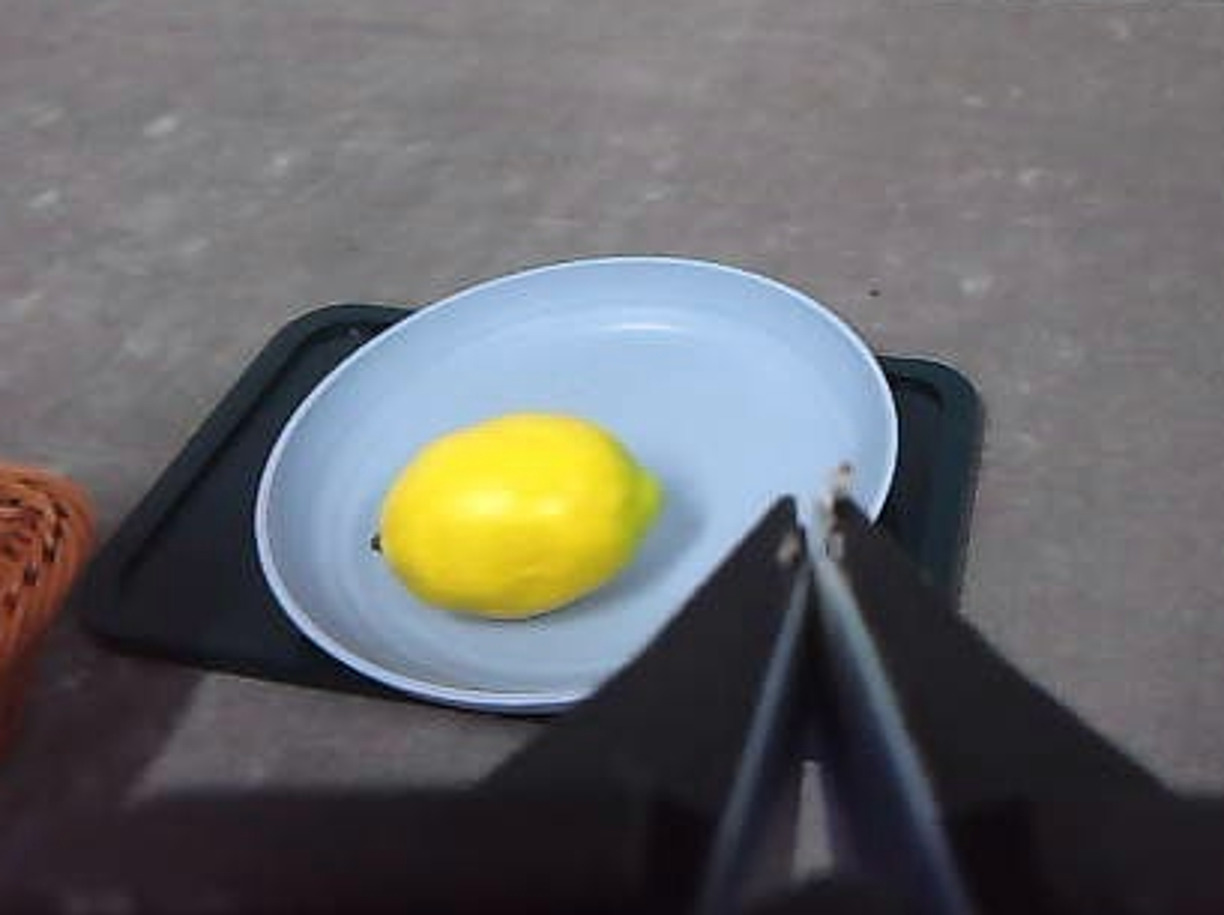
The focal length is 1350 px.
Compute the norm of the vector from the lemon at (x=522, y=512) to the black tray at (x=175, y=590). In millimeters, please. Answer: 132 mm
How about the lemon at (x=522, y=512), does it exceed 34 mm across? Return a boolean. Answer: true
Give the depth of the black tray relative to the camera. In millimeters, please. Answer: 426 mm
